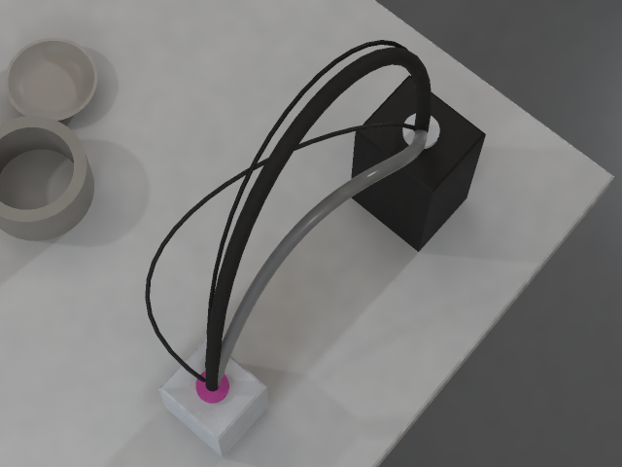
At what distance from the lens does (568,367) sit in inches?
80.52

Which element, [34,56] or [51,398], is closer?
[51,398]

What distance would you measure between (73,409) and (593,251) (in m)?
1.095

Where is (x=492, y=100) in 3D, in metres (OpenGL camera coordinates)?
(0.164, 0.120, -1.303)

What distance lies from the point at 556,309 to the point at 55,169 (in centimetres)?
100.0

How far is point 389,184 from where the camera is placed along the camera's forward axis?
46.17 inches

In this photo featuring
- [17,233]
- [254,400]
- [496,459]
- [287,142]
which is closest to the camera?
[287,142]

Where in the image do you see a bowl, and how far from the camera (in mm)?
(51, 79), 1302 mm

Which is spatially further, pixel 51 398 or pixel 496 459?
pixel 496 459

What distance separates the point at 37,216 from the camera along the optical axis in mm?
1211

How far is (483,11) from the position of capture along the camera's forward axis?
7.340ft

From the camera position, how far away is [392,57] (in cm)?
92.0

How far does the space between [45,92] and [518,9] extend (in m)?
1.119

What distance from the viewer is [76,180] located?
1.222 metres

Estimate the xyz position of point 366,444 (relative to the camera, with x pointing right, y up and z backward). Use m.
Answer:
(0.046, -0.175, -1.196)

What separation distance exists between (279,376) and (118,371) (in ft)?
0.447

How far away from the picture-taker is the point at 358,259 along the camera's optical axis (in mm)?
1250

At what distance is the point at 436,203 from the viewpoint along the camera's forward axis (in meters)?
1.166
